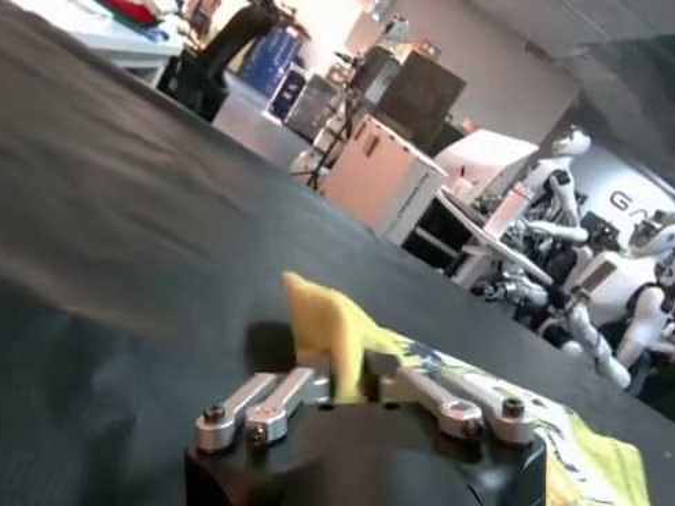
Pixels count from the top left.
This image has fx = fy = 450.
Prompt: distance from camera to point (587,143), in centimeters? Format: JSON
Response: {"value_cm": 299.3}

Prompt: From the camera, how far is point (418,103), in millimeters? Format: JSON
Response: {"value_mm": 2183}

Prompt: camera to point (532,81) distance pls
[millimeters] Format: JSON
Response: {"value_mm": 5938}

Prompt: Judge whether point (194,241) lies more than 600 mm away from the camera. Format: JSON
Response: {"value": false}

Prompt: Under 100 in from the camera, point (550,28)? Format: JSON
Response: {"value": false}

